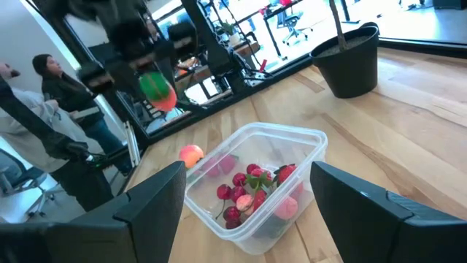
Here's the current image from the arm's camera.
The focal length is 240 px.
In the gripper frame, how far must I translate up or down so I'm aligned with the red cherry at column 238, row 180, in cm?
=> Down 13.9 cm
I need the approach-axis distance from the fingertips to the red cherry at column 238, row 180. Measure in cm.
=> 21.6 cm
